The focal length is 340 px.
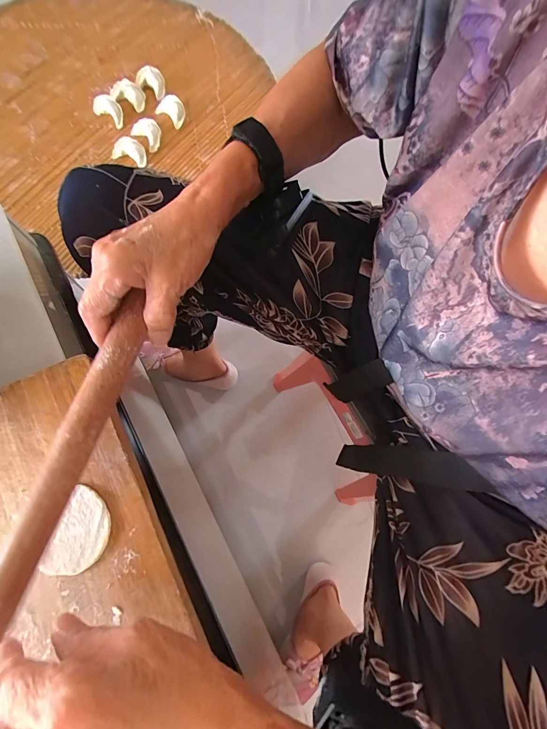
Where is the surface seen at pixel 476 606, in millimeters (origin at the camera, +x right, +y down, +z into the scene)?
(160, 191, 266)

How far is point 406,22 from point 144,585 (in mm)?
411

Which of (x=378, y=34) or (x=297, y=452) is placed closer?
(x=378, y=34)

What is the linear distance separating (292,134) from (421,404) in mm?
251

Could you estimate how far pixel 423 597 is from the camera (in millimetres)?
284

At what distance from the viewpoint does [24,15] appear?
0.69 metres

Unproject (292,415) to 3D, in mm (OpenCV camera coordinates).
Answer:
(43, 115, 756)

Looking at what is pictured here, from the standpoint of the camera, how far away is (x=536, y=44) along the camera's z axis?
0.15m

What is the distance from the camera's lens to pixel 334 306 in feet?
1.21

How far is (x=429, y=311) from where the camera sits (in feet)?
0.74

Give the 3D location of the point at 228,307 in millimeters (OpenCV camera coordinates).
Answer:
(-51, -64, 383)

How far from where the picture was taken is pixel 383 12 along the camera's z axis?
0.23m

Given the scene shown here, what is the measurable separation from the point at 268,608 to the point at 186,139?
861 millimetres

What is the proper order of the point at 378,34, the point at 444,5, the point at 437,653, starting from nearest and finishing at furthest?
the point at 444,5 < the point at 378,34 < the point at 437,653

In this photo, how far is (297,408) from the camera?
75.9 centimetres

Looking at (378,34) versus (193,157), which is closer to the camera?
(378,34)

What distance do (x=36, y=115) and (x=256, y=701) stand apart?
33.77 inches

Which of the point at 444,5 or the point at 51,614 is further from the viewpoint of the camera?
the point at 51,614

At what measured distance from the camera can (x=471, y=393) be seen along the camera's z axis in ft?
0.73

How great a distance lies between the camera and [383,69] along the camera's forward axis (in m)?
0.23

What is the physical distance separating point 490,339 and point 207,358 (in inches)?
20.44

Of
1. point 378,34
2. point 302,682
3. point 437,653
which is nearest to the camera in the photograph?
point 378,34

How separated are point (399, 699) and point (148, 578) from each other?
207 mm
